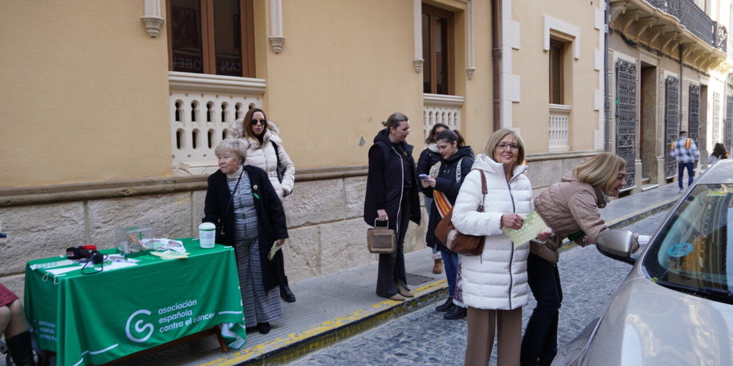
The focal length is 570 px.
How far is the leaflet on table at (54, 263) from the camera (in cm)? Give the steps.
Endpoints: (30, 268), (73, 260)
Physical size ≈ 28.4 cm
Size in the image = √((73 - 30)² + (268 - 260)²) = 44 px
Distance from the camera = focal length · physical size / size in the image = 570 · 28.4 / 44 = 367.9 cm
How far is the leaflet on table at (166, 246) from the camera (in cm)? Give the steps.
Endpoints: (141, 243), (184, 246)
Physical size ≈ 31.5 cm
Size in the image = √((184 - 141)² + (246 - 243)²) = 43 px
Distance from the camera = focal length · physical size / size in the image = 570 · 31.5 / 43 = 417.6 cm
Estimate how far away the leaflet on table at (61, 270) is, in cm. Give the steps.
Endpoints: (45, 271), (82, 266)
Physical size ≈ 23.2 cm
Size in the image = √((82 - 45)² + (271 - 266)²) = 37 px
Distance from the camera = focal length · physical size / size in the image = 570 · 23.2 / 37 = 357.4 cm
